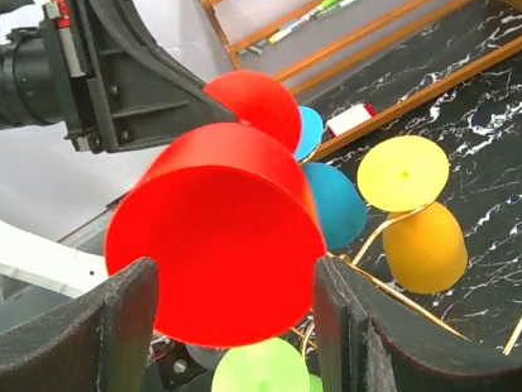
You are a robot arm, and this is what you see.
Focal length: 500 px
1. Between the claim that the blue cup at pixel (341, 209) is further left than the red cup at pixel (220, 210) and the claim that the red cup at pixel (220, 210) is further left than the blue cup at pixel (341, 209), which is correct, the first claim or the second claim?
the second claim
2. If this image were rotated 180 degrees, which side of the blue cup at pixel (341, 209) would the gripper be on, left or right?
right
